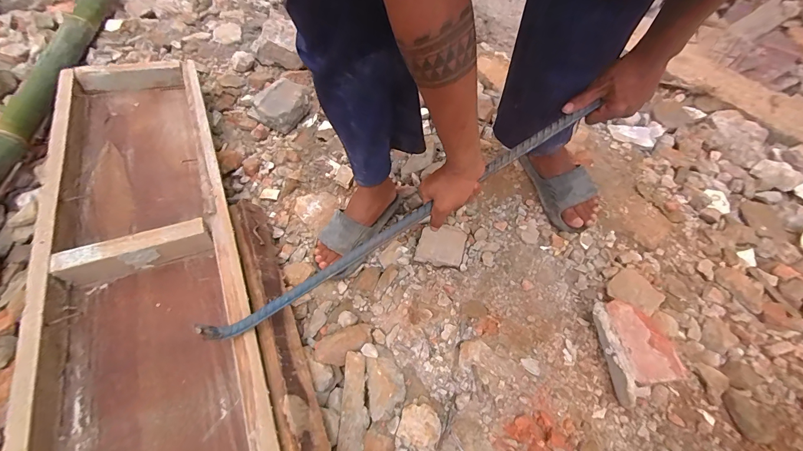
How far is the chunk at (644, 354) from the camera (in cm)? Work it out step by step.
Edge pixels: (595, 302), (644, 398)
True size ≈ 17.6 cm
Size in the image = √((644 − 595)² + (398 − 302)²) = 108 px
Focal length ≈ 340 px
Distance from the camera = focal length × true size / size in the image = 340 × 17.6 / 108 = 55.4 cm
